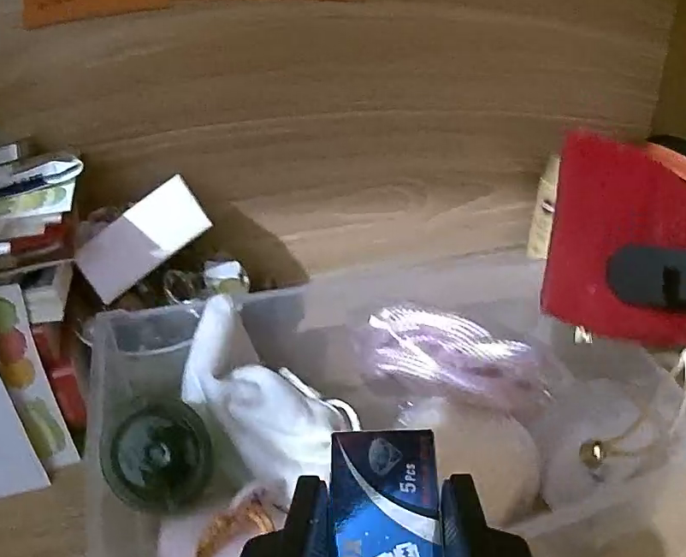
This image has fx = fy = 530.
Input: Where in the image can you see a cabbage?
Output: cabbage not found
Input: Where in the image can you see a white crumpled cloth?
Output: column 260, row 397
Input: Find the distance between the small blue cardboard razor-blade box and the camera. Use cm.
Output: 11.1 centimeters
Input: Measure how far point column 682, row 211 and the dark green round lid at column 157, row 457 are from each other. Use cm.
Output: 19.9 centimeters
